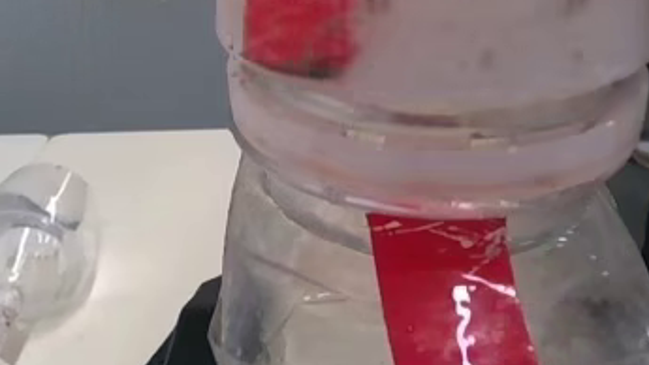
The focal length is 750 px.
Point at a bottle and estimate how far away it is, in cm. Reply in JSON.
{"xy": [443, 343], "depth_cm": 5.9}
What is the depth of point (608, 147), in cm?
6.1
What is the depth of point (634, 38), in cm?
6.0
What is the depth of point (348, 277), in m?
0.062
